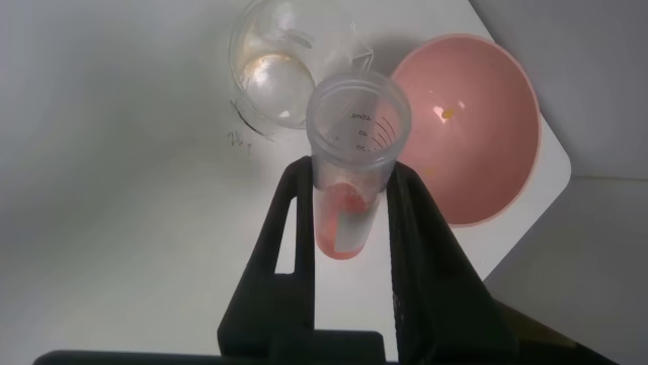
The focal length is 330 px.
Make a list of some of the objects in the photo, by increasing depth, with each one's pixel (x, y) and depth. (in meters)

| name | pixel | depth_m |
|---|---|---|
| clear glass beaker | [279, 51] | 0.283 |
| pink bowl | [474, 141] | 0.311 |

